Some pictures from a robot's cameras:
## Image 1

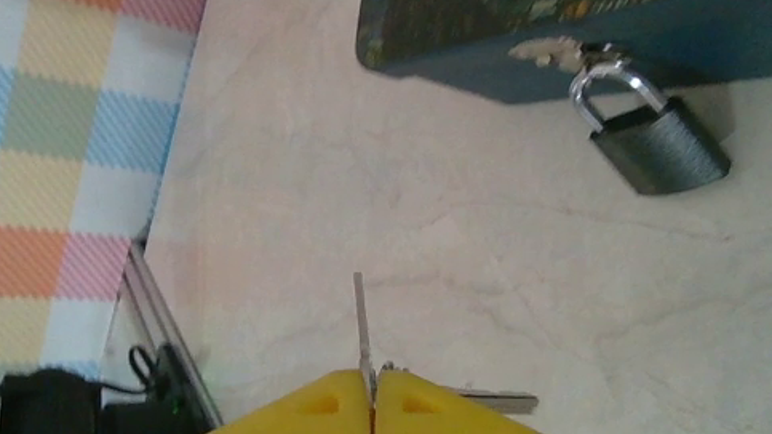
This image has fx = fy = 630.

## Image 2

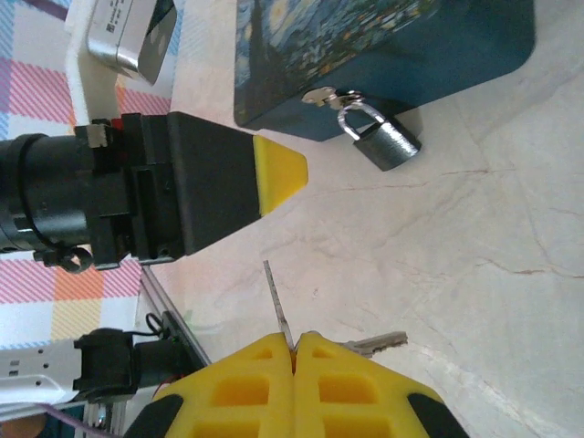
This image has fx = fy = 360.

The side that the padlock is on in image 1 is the right.
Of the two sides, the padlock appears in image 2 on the right.
